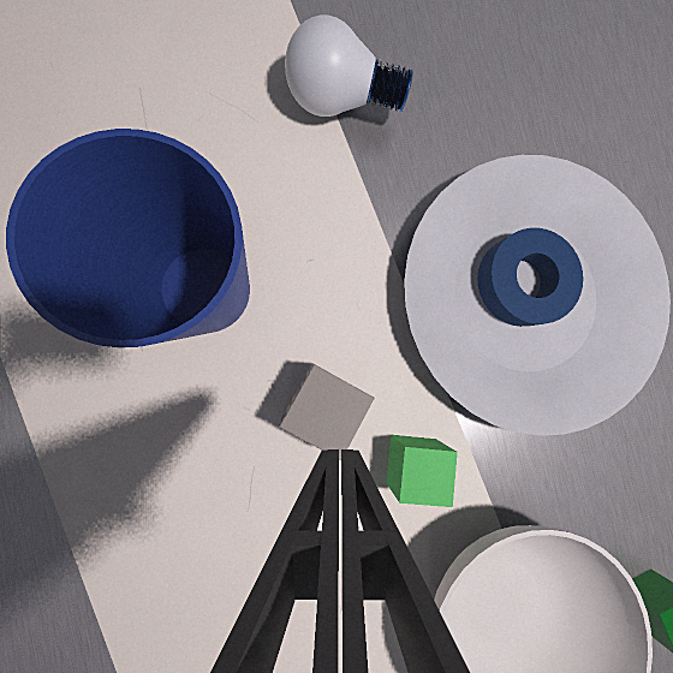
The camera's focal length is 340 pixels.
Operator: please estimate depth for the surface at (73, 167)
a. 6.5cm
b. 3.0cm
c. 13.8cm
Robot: c
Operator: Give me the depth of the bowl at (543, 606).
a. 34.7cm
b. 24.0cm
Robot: b
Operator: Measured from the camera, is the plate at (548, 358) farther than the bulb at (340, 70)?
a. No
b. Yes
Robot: b
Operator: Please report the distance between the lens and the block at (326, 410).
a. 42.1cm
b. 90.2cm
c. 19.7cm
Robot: c
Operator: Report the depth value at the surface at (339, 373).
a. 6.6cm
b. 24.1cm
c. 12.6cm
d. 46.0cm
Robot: b
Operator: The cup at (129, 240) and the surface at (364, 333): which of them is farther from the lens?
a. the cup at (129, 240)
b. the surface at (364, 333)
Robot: b
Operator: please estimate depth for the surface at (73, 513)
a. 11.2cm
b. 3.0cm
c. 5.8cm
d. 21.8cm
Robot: d
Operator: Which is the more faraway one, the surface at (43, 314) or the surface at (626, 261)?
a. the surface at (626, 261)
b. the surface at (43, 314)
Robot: a
